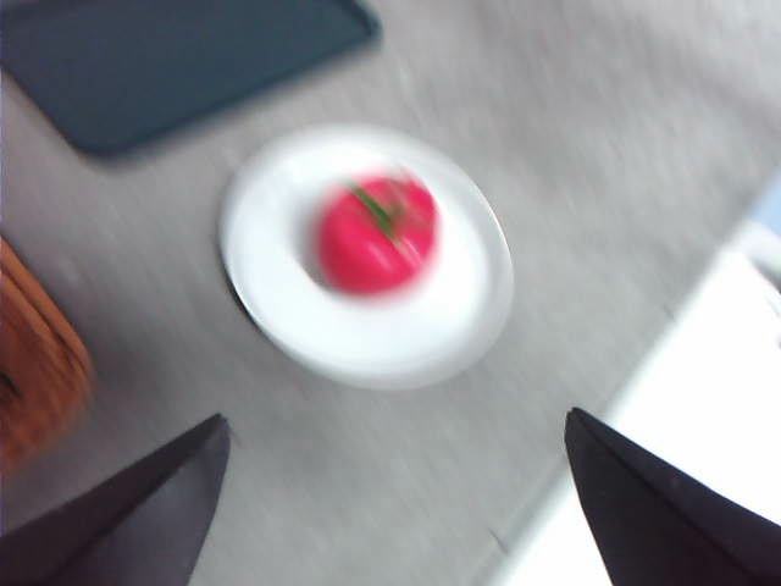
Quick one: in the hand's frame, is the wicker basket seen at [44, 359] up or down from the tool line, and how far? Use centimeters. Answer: 3.8 centimeters down
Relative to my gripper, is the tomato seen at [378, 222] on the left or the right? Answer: Left
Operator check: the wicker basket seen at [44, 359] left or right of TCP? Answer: Left
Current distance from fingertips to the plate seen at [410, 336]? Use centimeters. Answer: 22.8 centimeters
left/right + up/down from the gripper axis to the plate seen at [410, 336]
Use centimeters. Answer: 0.6 centimeters right and 7.7 centimeters down
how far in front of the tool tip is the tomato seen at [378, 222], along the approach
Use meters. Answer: 0.212 meters
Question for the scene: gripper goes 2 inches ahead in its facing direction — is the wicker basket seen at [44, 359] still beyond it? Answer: Yes
